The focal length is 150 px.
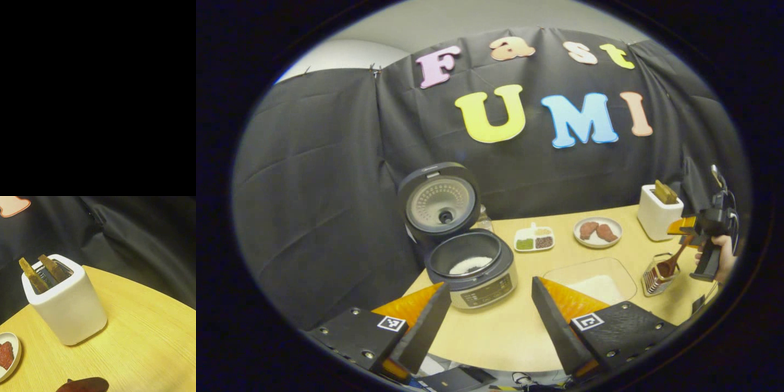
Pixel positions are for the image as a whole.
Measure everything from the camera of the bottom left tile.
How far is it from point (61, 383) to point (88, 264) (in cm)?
67.7

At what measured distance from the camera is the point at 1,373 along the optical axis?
0.899 feet

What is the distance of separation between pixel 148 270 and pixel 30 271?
0.62 m

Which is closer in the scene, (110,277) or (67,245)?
(110,277)

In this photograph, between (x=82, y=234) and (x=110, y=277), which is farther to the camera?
(x=82, y=234)

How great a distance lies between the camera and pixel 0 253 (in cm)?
51.1

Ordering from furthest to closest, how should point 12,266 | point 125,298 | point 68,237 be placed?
point 68,237 > point 12,266 > point 125,298

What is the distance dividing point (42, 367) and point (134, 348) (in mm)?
208

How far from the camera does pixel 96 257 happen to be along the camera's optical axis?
79.6 cm

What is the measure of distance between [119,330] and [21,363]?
0.26 m

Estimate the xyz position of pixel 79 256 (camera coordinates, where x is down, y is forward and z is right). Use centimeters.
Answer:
(-22.3, 76.8, -8.2)

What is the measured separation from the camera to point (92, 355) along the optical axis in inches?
11.18

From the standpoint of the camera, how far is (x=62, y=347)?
0.32 metres

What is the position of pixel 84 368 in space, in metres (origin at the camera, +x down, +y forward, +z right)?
(0.161, 0.262, -0.015)

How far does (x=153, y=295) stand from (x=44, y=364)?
0.33m

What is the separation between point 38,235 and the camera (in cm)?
60.8

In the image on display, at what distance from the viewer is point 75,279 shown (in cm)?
24.6

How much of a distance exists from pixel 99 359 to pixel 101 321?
0.09 meters

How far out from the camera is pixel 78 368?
26.5 cm

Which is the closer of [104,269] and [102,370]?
[102,370]

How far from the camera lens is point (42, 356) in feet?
1.02

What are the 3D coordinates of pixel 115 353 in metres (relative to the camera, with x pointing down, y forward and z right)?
(0.124, 0.274, 0.042)

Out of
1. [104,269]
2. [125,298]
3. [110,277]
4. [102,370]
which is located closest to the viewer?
[102,370]
